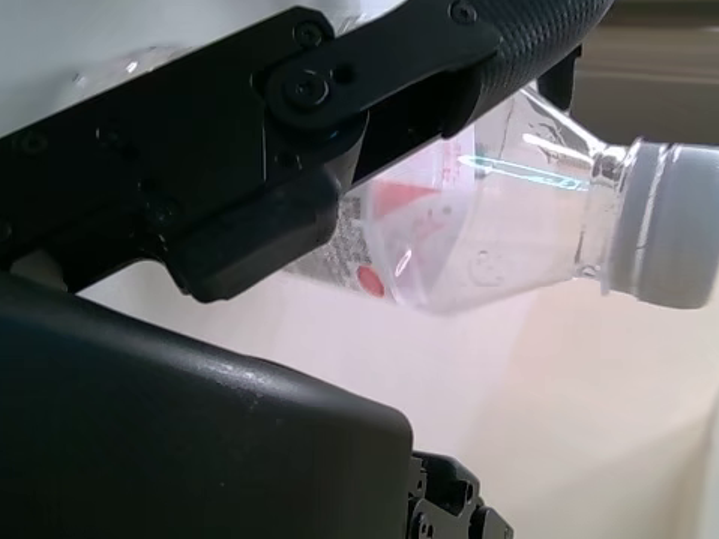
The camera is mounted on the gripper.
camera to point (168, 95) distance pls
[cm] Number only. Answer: 7.8
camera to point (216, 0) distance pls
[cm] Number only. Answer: 21.4
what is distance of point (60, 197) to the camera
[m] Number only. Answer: 0.072
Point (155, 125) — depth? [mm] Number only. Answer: 77
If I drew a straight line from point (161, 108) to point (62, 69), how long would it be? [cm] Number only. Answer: 11.7
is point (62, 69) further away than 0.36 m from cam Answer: no
